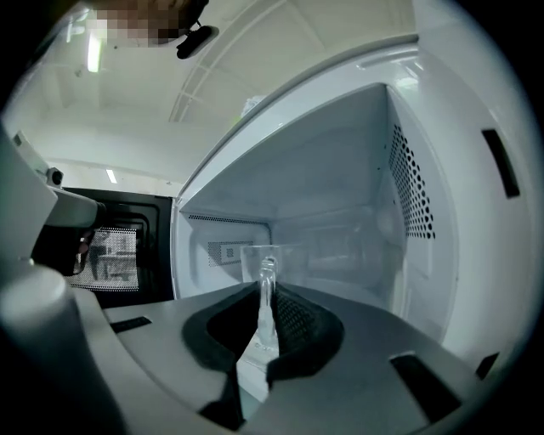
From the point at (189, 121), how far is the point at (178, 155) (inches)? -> 33.2 in
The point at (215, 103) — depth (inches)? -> 74.4 in
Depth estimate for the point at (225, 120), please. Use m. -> 2.335 m
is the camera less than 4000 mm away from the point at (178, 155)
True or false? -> true
